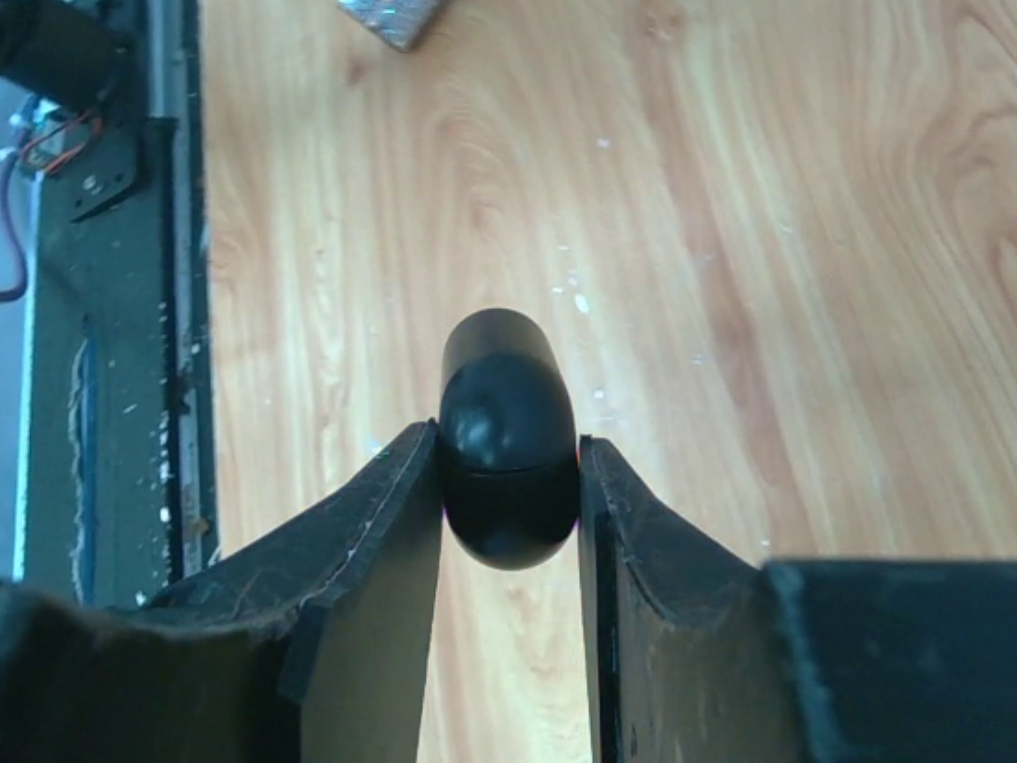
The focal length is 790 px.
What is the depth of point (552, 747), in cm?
28.4
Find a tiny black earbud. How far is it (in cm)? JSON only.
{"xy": [508, 431], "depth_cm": 12.9}
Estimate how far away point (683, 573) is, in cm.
8.0
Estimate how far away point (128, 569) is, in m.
0.412
